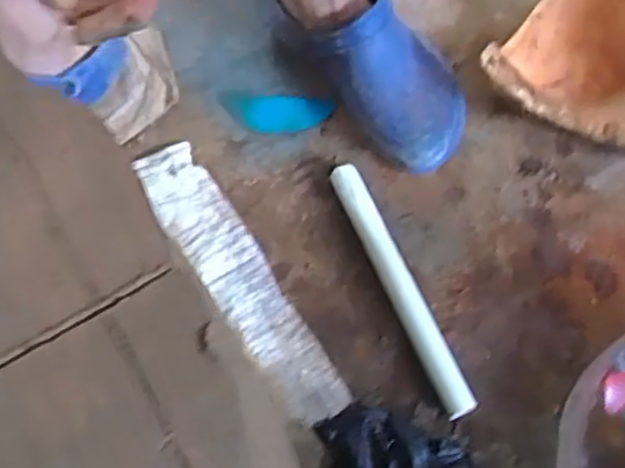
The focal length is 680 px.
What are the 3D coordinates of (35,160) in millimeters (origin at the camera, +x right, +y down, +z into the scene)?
(-168, -44, 451)

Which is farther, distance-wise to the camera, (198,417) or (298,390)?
(298,390)

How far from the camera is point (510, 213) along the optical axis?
2.171 feet

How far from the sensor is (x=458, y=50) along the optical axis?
73.5 centimetres

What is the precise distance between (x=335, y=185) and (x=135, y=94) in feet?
0.81

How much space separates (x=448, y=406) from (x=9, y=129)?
0.39m

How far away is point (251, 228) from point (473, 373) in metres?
0.26

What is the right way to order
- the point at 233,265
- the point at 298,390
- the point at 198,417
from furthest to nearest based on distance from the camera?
the point at 233,265, the point at 298,390, the point at 198,417

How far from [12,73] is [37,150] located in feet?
0.21

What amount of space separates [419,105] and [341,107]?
0.10m

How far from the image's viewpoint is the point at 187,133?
744 mm

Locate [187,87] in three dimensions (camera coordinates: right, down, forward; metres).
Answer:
(-0.130, -0.155, 0.769)

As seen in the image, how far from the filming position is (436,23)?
2.493 feet

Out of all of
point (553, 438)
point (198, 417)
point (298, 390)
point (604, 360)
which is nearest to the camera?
point (198, 417)

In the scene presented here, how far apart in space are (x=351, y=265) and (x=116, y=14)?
0.33m

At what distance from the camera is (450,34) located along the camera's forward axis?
0.75 metres

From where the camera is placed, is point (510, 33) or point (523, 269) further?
point (510, 33)

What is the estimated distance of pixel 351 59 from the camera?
2.228 ft

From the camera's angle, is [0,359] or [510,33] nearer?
[0,359]

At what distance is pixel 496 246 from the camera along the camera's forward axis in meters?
0.65

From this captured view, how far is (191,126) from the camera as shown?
747 millimetres

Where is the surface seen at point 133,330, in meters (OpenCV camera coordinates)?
(-0.099, 0.055, 0.395)

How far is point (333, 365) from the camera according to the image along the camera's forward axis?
0.62 m
